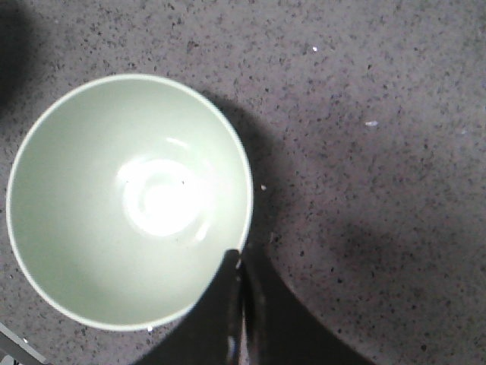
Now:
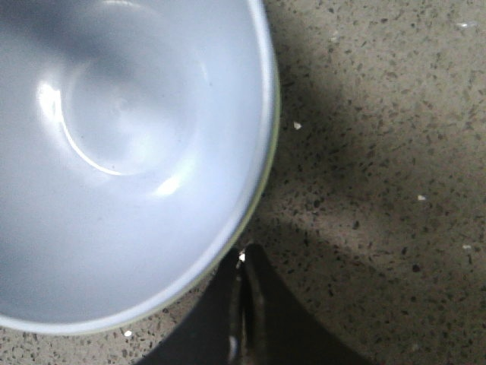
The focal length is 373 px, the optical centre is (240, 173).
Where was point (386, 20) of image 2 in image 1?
[320, 118]
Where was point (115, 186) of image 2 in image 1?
[141, 229]
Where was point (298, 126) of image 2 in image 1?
[264, 188]
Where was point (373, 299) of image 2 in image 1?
[312, 303]
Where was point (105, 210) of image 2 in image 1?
[135, 246]
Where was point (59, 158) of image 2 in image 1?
[102, 211]
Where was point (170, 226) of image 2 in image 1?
[180, 258]
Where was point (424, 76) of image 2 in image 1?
[344, 157]
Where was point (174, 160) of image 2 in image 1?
[181, 211]
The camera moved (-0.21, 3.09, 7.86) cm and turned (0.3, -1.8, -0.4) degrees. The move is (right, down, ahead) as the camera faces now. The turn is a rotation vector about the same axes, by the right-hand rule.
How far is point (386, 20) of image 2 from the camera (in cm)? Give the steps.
Match in image 1: (320, 118)
Lens distortion: small
Without the rotation = (320, 118) rotated by (-0.3, 1.8, 0.4) degrees = (333, 120)
Shift in y = 120 - 20 = 100 px
Pixels from centre = 120 - 173 = -53 px
Depth = (focal length * move down - pixels from centre * move ahead) / shift = (373 * 3.09 - (-53) * 7.86) / 100 = (1152.57 - (-416.58)) / 100 = 1569.15 / 100 = 15.7 cm
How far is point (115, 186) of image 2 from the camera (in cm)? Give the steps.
Match in image 1: (141, 229)
Lens distortion: small
Without the rotation = (141, 229) rotated by (-0.3, 1.8, 0.4) degrees = (153, 230)
Shift in y = 230 - 186 = 44 px
Pixels from centre = 230 - 173 = 57 px
Depth = (focal length * move down - pixels from centre * move ahead) / shift = (373 * 3.09 - 57 * 7.86) / 44 = (1152.57 - 448.02) / 44 = 704.55 / 44 = 16.0 cm
